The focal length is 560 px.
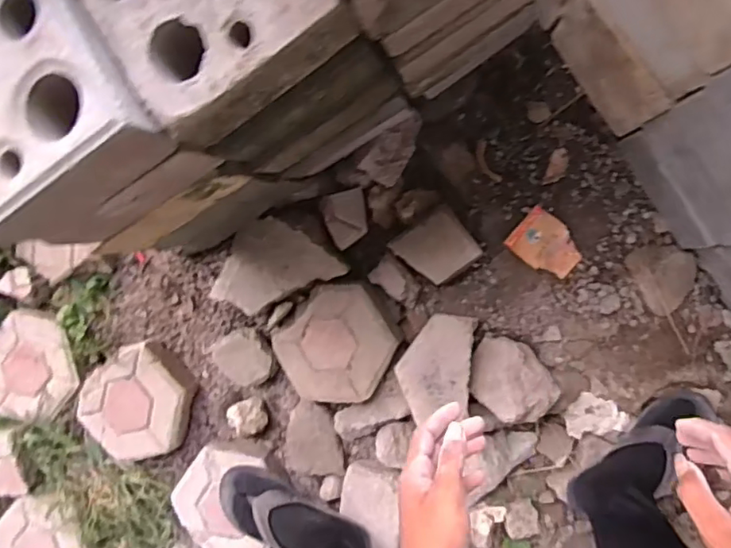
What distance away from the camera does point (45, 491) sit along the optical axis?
111.3 cm

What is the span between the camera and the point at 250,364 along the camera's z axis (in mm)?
997

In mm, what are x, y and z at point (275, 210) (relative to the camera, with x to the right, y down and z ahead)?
(-155, -113, 946)

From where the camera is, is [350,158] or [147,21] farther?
[350,158]

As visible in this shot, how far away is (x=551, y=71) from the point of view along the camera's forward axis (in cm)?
88.9

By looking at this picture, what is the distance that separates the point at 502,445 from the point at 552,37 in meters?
0.69

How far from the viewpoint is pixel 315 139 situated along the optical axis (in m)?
0.70

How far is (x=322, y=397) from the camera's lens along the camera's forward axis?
0.98 meters

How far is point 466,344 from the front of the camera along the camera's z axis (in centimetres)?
91.5

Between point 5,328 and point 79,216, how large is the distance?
66.4 centimetres

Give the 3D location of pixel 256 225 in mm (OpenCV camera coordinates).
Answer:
(-187, -87, 946)

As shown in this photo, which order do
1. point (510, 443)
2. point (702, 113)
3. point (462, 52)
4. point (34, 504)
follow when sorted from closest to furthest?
point (702, 113) → point (462, 52) → point (510, 443) → point (34, 504)

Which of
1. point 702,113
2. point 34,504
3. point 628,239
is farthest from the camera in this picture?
point 34,504

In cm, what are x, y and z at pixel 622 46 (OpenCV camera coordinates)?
(33.4, -29.7, 69.3)

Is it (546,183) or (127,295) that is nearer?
(546,183)

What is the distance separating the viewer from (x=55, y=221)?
55.4cm

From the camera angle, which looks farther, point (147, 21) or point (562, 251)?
point (562, 251)

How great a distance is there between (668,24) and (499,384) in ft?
1.84

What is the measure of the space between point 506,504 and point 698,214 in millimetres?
576

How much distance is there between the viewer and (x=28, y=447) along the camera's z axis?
3.625 ft

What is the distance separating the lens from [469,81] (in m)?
0.89

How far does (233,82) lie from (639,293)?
0.73 metres

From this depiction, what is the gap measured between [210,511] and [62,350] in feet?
1.32
